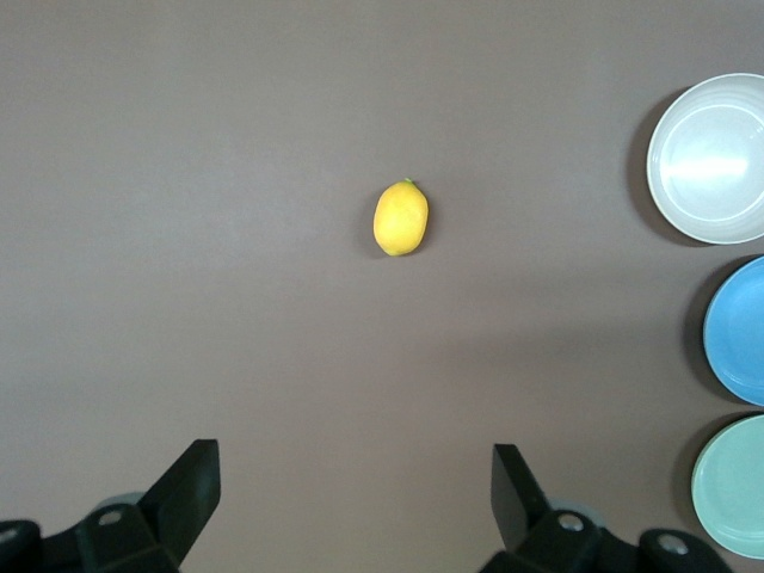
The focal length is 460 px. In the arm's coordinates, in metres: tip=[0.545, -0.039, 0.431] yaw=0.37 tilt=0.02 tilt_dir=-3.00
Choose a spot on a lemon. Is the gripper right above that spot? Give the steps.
Lemon: pixel (402, 217)
Spot straight below the gripper: (386, 312)
Gap right in the picture ≈ 0.022 m
Gap up in the picture ≈ 0.115 m
Picture right, in the arm's axes = (cos(yaw), sin(yaw)) = (cos(0.37), sin(0.37)) = (0.932, 0.362)
Picture up, in the arm's axes = (-sin(yaw), cos(yaw)) = (-0.362, 0.932)
Move = gap right · picture right + gap up · picture up = 0.022 · (0.932, 0.362) + 0.115 · (-0.362, 0.932) = (-0.021, 0.115) m
Target = tip + move = (0.545, -0.039) + (-0.021, 0.115) = (0.524, 0.076) m
Length of the move = √((-0.021)² + 0.115²) = 0.117 m
Lined up (within 0.02 m)? 0.117 ≥ 0.02, so no
